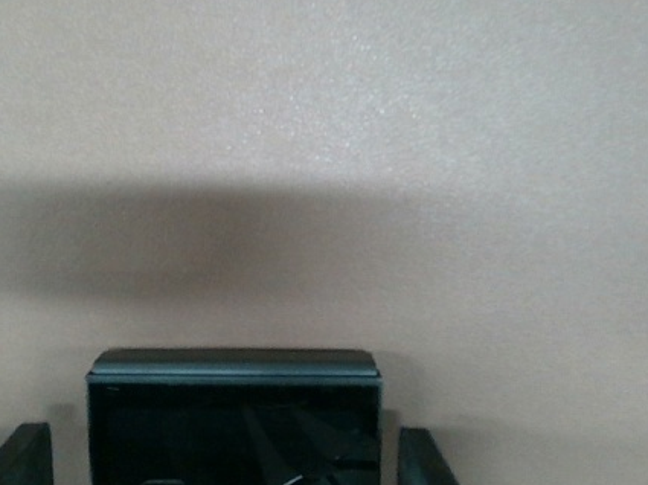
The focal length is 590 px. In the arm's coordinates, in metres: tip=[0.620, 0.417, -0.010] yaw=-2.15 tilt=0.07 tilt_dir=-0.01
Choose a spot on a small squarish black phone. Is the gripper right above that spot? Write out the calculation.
Small squarish black phone: pixel (235, 467)
Where the gripper would land: (230, 439)
Gap right in the picture ~ 0.004 m
Gap up in the picture ~ 0.003 m
Picture right, in the arm's axes = (cos(yaw), sin(yaw)) = (cos(-2.15), sin(-2.15)) = (-0.547, -0.837)
Picture up, in the arm's axes = (-sin(yaw), cos(yaw)) = (0.837, -0.547)
Move = gap right * picture right + gap up * picture up = 0.004 * (-0.547, -0.837) + 0.003 * (0.837, -0.547) = (0.000, -0.005) m
Goal = tip + move = (0.620, 0.417) + (0.000, -0.005) = (0.620, 0.412) m
Distance to move = sqrt(0.000**2 + (-0.005)**2) = 0.005 m
Lined up (within 0.02 m)? 0.005 < 0.02, so yes
